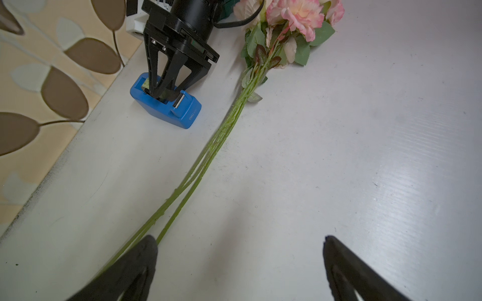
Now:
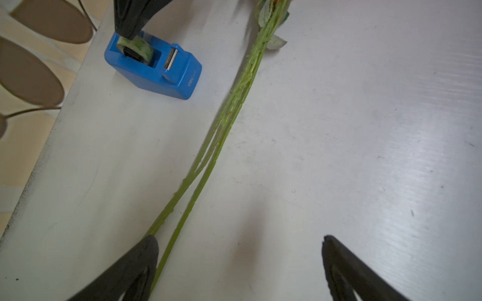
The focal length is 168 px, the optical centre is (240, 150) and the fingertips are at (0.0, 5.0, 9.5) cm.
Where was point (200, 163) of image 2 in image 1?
[190, 178]
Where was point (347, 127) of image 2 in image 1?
[298, 163]
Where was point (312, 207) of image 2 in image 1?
[268, 220]
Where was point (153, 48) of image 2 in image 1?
[167, 90]
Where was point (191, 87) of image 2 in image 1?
[191, 120]
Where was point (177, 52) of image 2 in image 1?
[184, 96]
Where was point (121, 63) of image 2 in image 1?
[141, 97]
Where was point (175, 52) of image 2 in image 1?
[182, 96]
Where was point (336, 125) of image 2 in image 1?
[291, 161]
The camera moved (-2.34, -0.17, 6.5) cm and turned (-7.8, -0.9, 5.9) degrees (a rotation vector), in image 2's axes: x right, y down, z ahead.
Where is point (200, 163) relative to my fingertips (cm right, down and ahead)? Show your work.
Match in image 1: (190, 178)
Lens distortion: small
Corrected for the turn = (190, 178) rotated by (7.8, 0.9, -5.9) degrees = (196, 160)
Disparity in x = 196 - 200 = -4 px, too small to triangulate
Depth by eye ≈ 20.5 cm
Right of the camera = (x - centre x) * depth / focal length = (200 - 240) * 20.5 / 168 = -4.9 cm
Down from the camera = (y - centre y) * depth / focal length = (163 - 150) * 20.5 / 168 = 1.6 cm
Offset = (right, down, depth) - fingertips = (-4.9, 1.6, 20.5) - (0.0, 5.0, 9.5) = (-4.9, -3.4, 11.0) cm
Between the fingers? no
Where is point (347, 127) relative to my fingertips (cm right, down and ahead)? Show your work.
Match in image 1: (298, 163)
Lens distortion: small
Corrected for the turn = (298, 163) rotated by (7.8, 0.9, -5.9) degrees = (301, 134)
Disparity in x = 301 - 347 = -46 px
Pixels from centre = 301 - 240 = 61 px
Depth = (focal length * move right - pixels from centre * move ahead) / disparity = (168 * (-2.34) - 61 * 6.5) / (-46) = (-393.12 - 396.5) / (-46) = -789.62 / (-46) = 17.2 cm
Right of the camera ≈ 11.0 cm
Down from the camera ≈ -2.2 cm
Offset = (right, down, depth) - fingertips = (11.0, -2.2, 17.2) - (0.0, 5.0, 9.5) = (11.0, -7.2, 7.7) cm
Between the fingers? no
